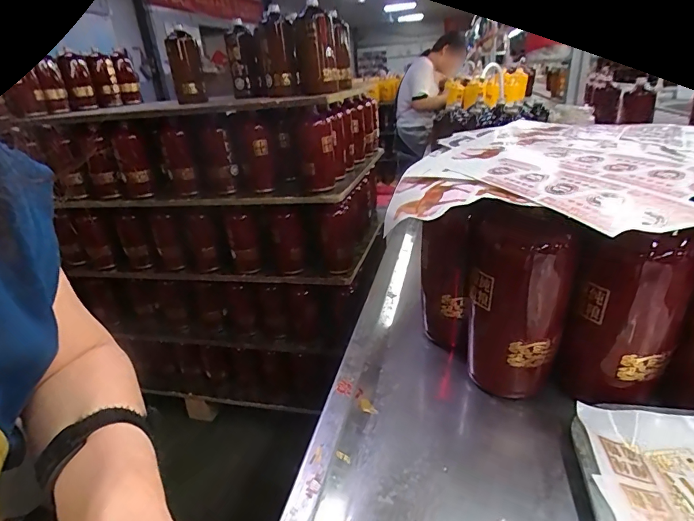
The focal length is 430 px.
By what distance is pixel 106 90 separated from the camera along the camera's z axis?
4.846 feet

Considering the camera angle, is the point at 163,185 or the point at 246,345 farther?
the point at 246,345

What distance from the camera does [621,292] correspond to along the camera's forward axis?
0.37 metres

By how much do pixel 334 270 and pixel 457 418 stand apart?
664 mm

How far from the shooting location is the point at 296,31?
3.154ft

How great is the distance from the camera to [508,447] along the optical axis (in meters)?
0.35

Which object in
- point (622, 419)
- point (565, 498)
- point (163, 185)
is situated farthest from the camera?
point (163, 185)

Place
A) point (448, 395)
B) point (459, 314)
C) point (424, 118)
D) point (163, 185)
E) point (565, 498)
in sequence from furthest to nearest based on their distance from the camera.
point (424, 118)
point (163, 185)
point (459, 314)
point (448, 395)
point (565, 498)

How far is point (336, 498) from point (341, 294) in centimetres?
76.3

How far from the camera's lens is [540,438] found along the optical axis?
13.87 inches

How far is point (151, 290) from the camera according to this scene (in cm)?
128.8

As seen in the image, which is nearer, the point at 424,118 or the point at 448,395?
the point at 448,395

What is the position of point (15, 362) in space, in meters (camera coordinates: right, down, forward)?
(-0.171, 0.053, 0.219)

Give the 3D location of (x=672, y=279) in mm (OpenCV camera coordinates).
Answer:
(264, 15, 345)

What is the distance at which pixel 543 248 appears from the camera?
0.34 m

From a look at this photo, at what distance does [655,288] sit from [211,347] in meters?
1.18

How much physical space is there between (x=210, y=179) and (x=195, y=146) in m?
0.08

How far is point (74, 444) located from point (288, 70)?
0.89 metres

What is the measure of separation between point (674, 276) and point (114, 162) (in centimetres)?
114.8

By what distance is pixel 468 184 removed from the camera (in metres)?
0.37

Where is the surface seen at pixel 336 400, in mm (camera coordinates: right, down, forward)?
(-10, 131, 398)

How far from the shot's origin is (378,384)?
0.43m

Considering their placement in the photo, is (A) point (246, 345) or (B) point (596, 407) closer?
(B) point (596, 407)
